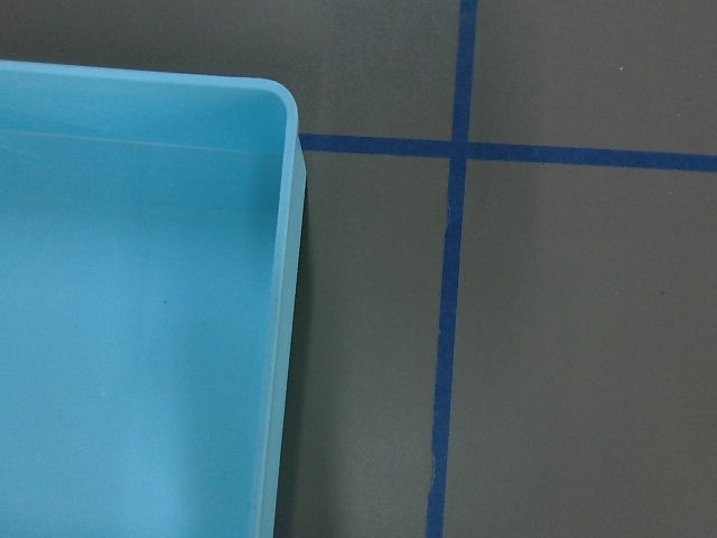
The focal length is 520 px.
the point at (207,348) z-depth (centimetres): 31.7
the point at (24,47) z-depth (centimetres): 32.1
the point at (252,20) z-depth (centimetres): 31.8
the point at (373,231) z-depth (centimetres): 31.7
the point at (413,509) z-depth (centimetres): 31.8
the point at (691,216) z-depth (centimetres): 31.3
